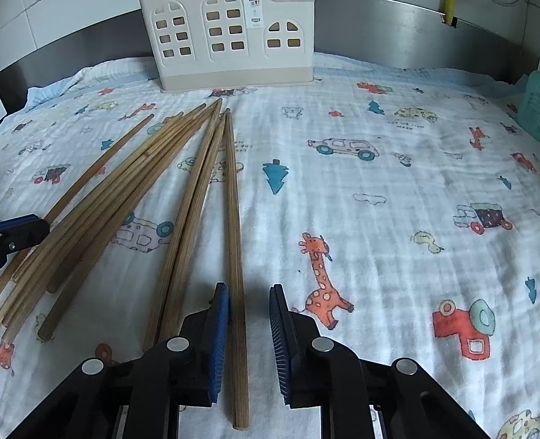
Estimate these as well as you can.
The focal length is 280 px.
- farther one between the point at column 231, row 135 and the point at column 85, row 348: point at column 231, row 135
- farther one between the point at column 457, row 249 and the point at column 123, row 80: point at column 123, row 80
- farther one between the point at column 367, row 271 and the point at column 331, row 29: point at column 331, row 29
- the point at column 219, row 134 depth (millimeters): 218
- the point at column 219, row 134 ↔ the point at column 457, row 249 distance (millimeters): 194
